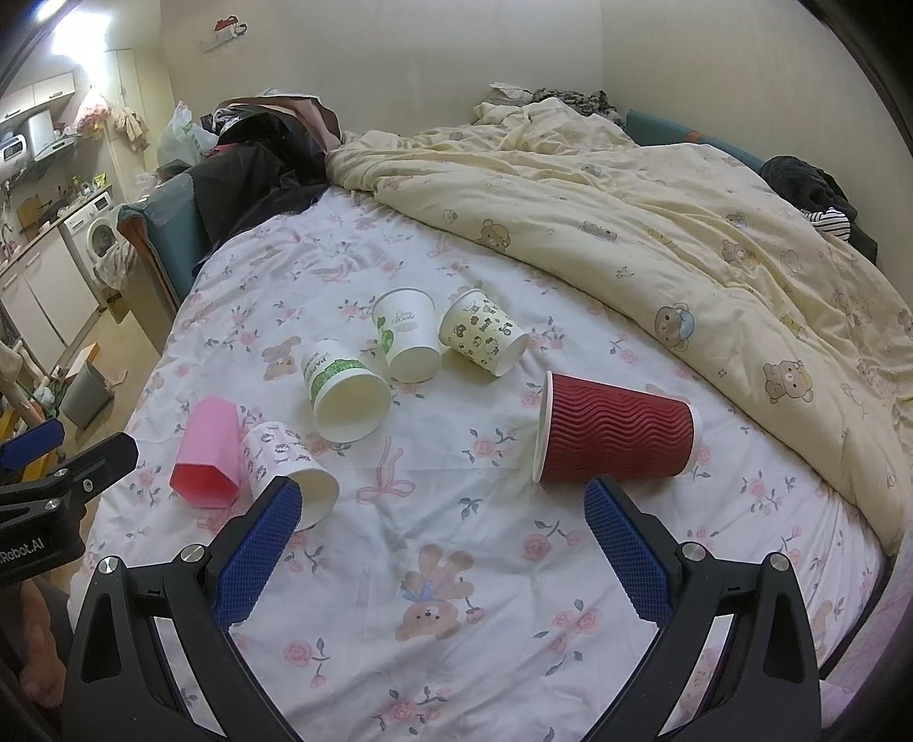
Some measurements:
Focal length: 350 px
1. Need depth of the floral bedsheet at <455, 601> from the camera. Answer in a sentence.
The z-distance from the camera to the floral bedsheet is 20.9 cm.
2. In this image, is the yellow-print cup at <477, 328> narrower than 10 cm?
yes
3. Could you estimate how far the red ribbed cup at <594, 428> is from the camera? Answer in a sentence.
From where the picture was taken, the red ribbed cup at <594, 428> is about 22.1 cm away.
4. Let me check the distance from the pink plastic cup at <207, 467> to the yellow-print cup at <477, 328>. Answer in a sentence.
The estimated distance from the yellow-print cup at <477, 328> to the pink plastic cup at <207, 467> is 27.4 cm.
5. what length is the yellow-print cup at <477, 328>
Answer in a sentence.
The span of the yellow-print cup at <477, 328> along its longest direction is 8.6 cm.
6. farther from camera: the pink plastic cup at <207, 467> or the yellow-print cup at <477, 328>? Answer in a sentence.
For the pink plastic cup at <207, 467> versus the yellow-print cup at <477, 328>, the deeper object is the yellow-print cup.
